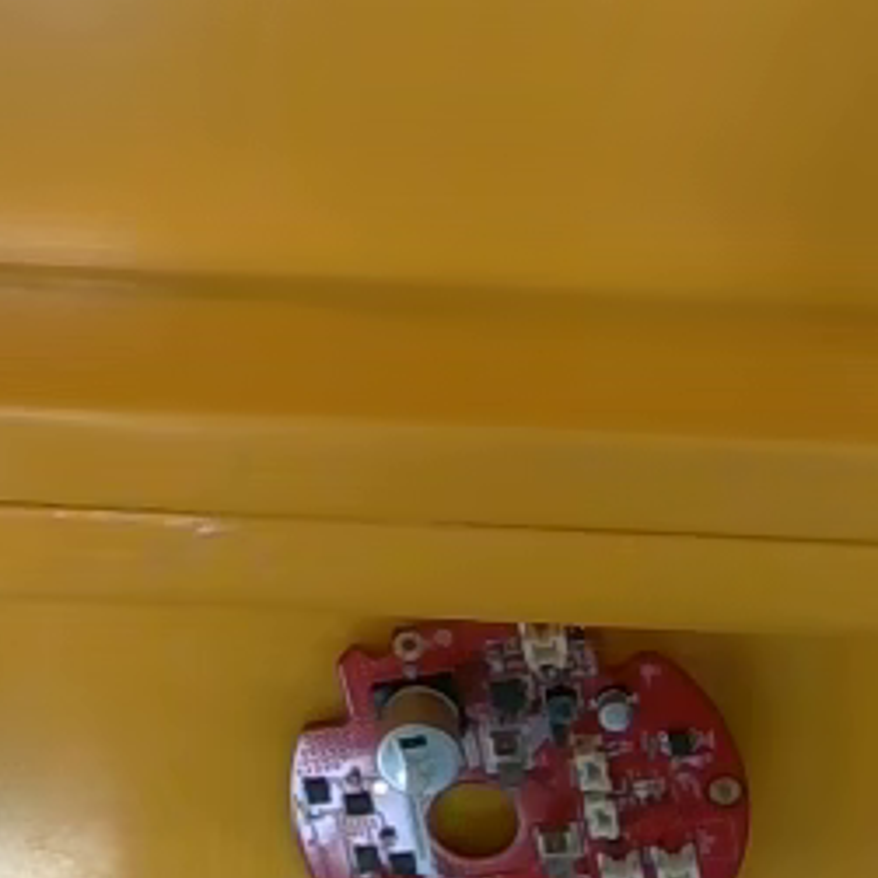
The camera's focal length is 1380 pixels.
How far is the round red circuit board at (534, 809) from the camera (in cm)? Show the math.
True span ≈ 9.1 cm
Opposite edges: (295, 809), (746, 809)
Apparent span = 746 − 295 = 451 px
Distance from the camera = focal length × true span ÷ apparent span = 1380 × 9.1 ÷ 451 = 27.8 cm
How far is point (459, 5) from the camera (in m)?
0.239
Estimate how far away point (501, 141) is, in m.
0.246
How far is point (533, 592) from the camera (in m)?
0.203
